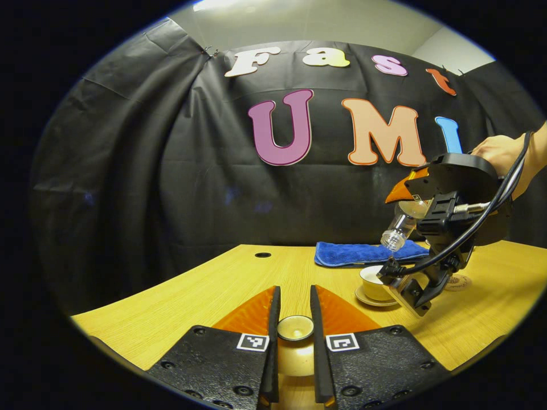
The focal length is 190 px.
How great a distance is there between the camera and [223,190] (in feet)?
2.280

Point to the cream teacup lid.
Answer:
(295,329)

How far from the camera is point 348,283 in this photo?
31.5 cm

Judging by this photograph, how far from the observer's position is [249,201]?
693mm

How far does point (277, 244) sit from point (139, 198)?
0.545 m

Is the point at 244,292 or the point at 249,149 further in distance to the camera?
the point at 249,149

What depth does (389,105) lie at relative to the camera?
0.515 meters

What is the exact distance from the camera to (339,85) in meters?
0.564

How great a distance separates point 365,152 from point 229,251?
615 mm

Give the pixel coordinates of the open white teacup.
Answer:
(375, 282)

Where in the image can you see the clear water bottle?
(399, 228)

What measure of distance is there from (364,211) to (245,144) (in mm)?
539

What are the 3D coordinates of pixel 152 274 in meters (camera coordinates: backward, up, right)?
(-0.528, -0.288, -0.467)

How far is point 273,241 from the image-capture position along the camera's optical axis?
0.692m

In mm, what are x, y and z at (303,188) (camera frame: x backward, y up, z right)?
(-638, 66, 106)

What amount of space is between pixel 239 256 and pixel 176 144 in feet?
1.696

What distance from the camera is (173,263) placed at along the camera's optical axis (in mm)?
610

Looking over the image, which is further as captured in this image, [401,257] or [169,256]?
[169,256]

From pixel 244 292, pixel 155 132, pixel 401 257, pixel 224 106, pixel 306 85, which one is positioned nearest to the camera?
pixel 244 292

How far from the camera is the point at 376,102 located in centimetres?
52.9
